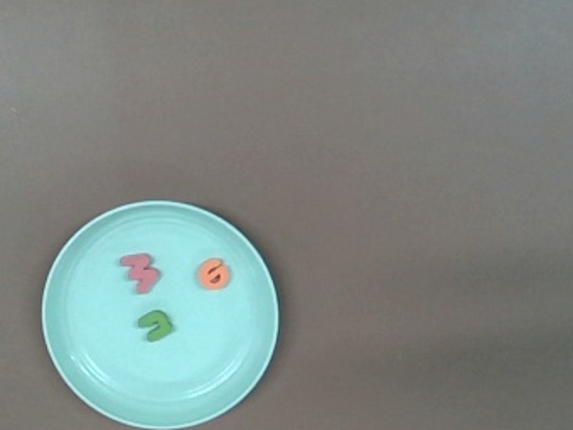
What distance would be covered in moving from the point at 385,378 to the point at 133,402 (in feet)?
0.730

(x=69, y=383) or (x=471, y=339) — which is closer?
(x=69, y=383)

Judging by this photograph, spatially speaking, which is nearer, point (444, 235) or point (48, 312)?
point (48, 312)

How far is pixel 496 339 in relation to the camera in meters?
0.584

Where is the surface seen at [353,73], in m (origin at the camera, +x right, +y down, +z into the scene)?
(0.052, -0.114, 0.547)

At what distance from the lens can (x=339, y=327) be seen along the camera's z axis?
572mm

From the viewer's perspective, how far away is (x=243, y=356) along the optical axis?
557mm

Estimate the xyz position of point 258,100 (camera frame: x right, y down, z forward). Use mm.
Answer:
(-24, -93, 543)

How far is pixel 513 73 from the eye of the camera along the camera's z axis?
0.558 metres

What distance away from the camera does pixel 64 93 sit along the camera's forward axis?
1.733ft

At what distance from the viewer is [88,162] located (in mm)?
537

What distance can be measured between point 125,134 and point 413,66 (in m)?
0.241

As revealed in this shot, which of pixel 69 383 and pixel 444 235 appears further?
pixel 444 235

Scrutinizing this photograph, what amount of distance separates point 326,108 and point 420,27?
0.097 m

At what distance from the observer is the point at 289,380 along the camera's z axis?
574 millimetres

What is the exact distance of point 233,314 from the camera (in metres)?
0.557

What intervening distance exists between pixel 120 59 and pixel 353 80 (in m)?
0.190

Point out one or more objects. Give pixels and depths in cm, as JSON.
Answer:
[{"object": "green plate", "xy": [103, 361], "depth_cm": 55.2}]
